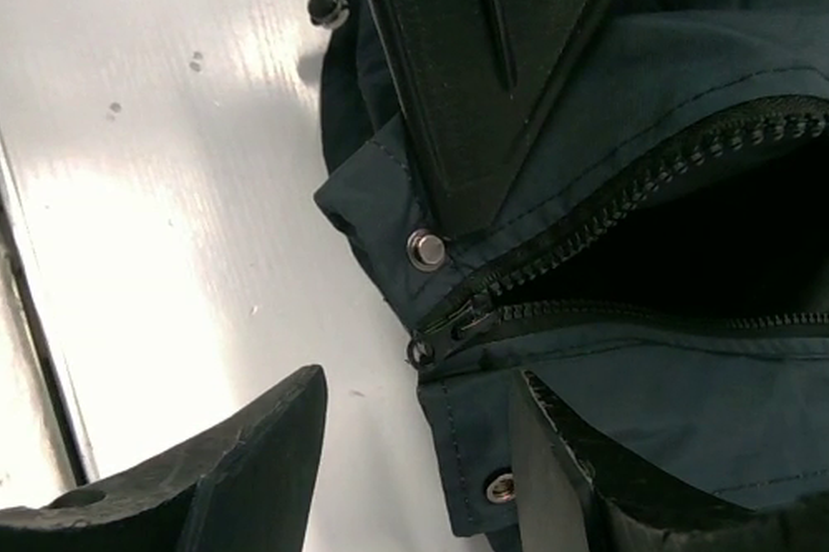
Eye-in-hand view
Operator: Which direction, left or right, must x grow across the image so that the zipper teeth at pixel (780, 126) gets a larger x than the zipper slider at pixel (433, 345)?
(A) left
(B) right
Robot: B
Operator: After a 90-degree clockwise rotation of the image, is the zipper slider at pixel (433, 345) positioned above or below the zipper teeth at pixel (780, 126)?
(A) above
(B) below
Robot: A
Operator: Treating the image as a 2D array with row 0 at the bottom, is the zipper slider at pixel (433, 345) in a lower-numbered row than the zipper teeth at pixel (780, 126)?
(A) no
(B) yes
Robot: B
